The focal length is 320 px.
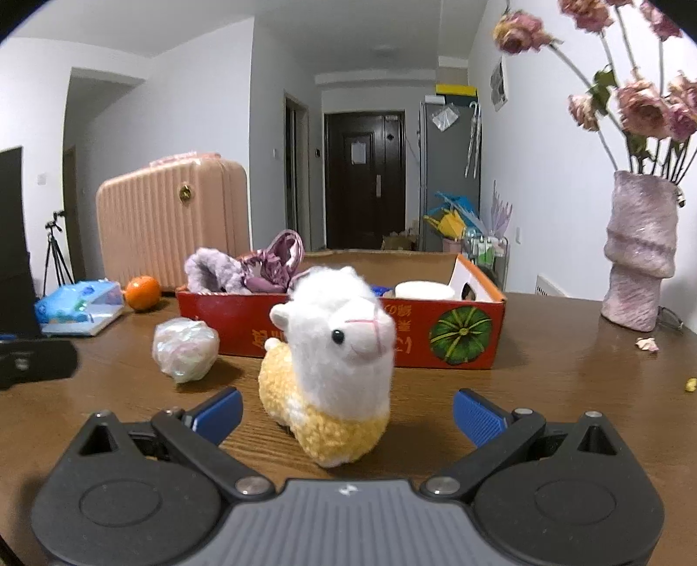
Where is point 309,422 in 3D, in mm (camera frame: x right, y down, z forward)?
(-22, 58, 166)

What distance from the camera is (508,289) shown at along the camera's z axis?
5.732ft

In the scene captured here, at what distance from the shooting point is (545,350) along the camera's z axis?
320 mm

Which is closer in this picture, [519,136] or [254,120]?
[519,136]

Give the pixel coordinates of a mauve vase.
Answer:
[638,250]

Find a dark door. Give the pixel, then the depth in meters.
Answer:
(365,179), 4.357 meters

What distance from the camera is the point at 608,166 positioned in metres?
0.646

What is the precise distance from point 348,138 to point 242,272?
4.581 metres

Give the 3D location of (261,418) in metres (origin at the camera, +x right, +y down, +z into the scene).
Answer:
(-0.066, 0.078, 0.231)

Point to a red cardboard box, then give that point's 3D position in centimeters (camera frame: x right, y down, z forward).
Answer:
[462, 335], at (10.0, 1.9, 27.7)

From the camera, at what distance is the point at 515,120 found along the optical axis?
1.430 metres

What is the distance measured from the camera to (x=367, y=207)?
4504 millimetres

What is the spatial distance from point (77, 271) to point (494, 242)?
4.573m

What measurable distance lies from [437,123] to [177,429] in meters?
3.018

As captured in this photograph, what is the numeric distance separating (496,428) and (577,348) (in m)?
0.315

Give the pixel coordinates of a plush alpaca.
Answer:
(336,370)

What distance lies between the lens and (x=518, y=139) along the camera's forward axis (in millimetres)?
1440

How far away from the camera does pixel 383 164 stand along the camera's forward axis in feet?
13.893

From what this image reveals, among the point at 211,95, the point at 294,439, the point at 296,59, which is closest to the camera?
the point at 294,439

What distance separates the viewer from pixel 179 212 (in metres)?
0.447

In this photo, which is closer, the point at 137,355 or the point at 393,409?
the point at 393,409
